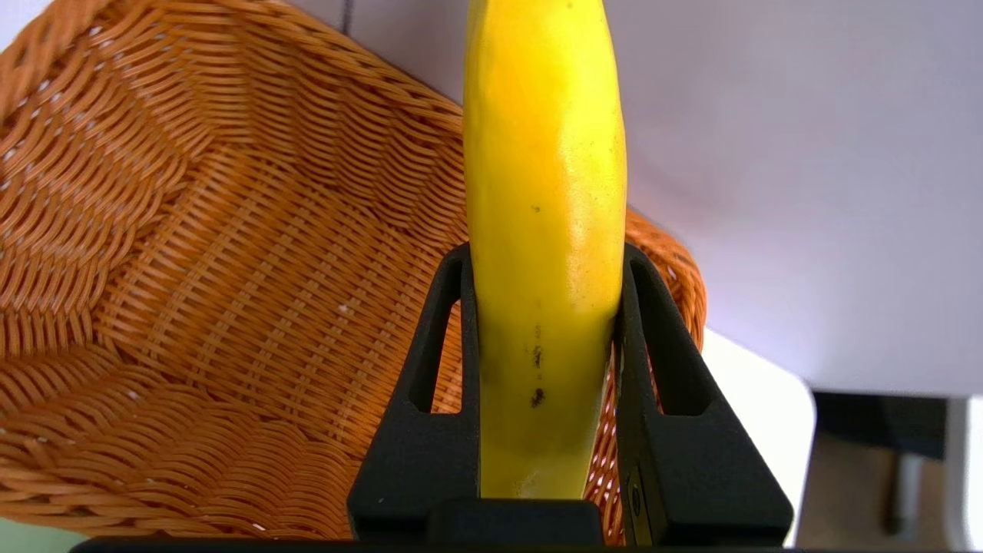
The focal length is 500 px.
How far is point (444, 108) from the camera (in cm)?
21.3
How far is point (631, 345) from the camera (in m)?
0.092
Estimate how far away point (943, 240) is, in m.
0.206
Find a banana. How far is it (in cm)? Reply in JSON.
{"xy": [544, 125], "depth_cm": 8.6}
